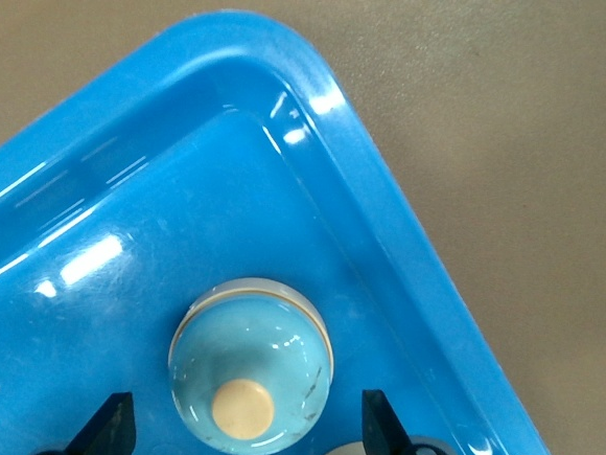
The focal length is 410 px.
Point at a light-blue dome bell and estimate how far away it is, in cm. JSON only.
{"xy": [251, 366], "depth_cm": 13.2}
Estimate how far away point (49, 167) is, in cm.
12.2
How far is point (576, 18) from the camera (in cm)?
14.8
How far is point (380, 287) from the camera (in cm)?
15.2
